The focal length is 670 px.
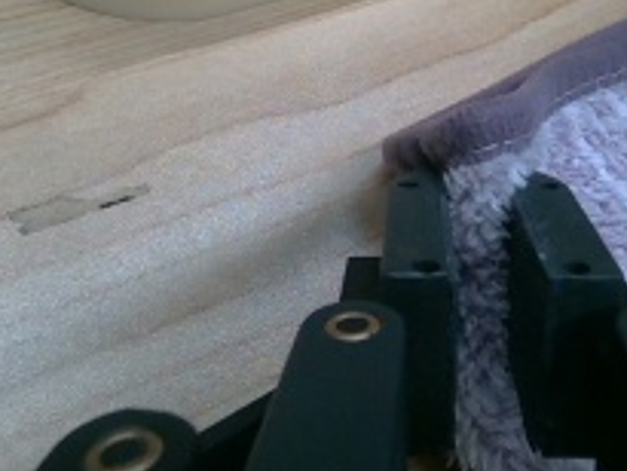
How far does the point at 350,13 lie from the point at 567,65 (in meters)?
0.047

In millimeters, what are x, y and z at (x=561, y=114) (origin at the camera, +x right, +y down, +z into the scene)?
(47, -23, 120)

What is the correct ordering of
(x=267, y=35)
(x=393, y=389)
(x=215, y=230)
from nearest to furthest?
(x=393, y=389)
(x=215, y=230)
(x=267, y=35)

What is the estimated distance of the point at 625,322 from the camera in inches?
2.61

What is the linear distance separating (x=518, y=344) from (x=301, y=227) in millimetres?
44

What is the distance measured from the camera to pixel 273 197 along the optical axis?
115 millimetres

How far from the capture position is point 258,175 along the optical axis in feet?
0.384

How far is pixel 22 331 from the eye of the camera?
10.0 cm

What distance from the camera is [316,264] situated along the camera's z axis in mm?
111

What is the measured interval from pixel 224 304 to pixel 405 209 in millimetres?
33

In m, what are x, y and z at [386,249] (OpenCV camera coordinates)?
(0.009, 0.002, 0.081)

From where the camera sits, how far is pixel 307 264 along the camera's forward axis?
111 mm

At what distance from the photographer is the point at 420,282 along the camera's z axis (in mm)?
75

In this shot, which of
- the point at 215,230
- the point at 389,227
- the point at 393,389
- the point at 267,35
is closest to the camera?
the point at 393,389

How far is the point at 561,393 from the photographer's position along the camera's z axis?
2.91 inches

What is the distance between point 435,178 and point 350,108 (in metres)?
0.034

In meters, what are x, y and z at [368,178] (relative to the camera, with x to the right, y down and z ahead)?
(0.010, -0.010, 0.117)

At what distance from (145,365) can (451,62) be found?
8.5 centimetres

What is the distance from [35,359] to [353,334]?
50 millimetres

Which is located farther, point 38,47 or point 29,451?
point 38,47

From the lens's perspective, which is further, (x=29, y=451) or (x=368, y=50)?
(x=368, y=50)

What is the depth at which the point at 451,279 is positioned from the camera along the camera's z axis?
7.5 cm

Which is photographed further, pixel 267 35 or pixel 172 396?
pixel 267 35
